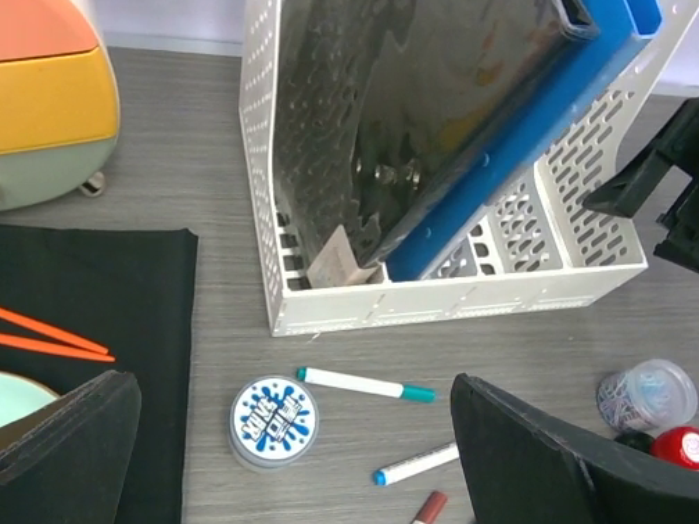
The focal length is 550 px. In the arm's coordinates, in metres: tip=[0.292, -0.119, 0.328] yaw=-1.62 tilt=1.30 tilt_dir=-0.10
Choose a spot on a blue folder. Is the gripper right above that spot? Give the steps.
Blue folder: pixel (624, 10)
Where the gripper would land: (233, 498)
Offset right in the picture: about 0.143 m
Offset up in the picture: about 0.171 m
Picture right, in the arm's axes = (cos(yaw), sin(yaw)) = (cos(-1.62), sin(-1.62)) = (-0.049, -0.999)
Picture up, in the arm's axes = (-sin(yaw), cos(yaw)) = (0.999, -0.049)
Move = offset right * picture right + offset up * picture up = 0.143 * (-0.049, -0.999) + 0.171 * (0.999, -0.049) = (0.164, -0.151) m
New position = tip + move = (0.292, -0.119) + (0.164, -0.151) = (0.456, -0.270) m
Length of the move = sqrt(0.164^2 + (-0.151)^2) = 0.223 m
Lined up (within 0.02 m)? 0.223 >= 0.02, so no
